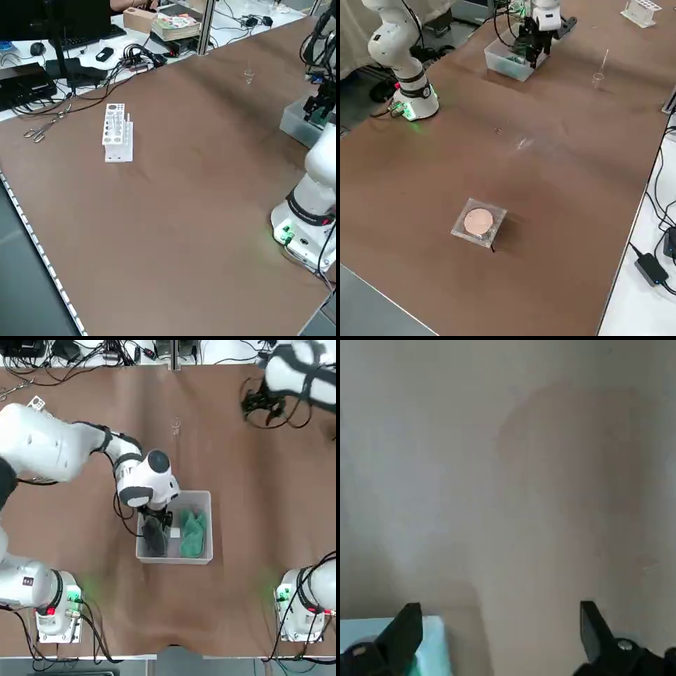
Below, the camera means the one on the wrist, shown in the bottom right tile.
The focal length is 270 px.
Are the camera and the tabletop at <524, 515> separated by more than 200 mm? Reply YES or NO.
YES

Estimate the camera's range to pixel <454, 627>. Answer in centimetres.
47.1 cm

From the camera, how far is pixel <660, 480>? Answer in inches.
14.9 in

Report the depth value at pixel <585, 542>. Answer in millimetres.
411 mm

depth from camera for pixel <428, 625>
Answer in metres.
0.448 m

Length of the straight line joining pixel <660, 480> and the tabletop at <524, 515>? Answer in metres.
0.203 m

